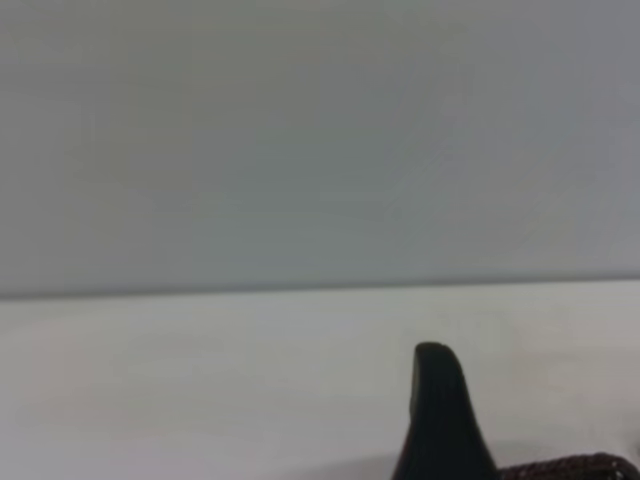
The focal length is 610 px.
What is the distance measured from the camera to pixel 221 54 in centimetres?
56.9

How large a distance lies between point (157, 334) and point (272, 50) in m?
0.337

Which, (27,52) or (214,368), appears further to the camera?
(214,368)

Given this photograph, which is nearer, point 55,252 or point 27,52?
point 27,52

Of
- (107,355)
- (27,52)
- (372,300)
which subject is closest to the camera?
(27,52)

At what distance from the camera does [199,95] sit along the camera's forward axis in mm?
592

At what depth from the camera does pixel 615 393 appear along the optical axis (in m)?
0.757

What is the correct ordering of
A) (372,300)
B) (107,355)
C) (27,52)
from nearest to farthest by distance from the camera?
1. (27,52)
2. (107,355)
3. (372,300)

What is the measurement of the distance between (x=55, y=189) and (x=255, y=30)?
26.6 centimetres

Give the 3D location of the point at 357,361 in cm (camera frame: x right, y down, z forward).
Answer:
(3.6, 13.4, 71.8)

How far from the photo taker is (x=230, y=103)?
0.601 m

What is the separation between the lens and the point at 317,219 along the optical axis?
71.3 centimetres

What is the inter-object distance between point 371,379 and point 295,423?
0.354 ft

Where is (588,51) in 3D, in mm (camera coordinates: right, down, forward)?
(263, -198, 623)

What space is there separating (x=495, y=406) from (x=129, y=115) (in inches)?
20.07

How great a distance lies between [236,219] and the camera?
69.5 centimetres

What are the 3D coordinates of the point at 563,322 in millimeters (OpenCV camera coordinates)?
(317, 101, 827)

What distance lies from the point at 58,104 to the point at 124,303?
0.244m

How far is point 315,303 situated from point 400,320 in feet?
0.361

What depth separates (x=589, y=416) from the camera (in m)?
0.730

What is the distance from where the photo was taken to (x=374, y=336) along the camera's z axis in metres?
0.750

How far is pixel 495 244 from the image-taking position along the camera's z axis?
2.591 ft

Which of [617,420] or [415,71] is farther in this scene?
[617,420]
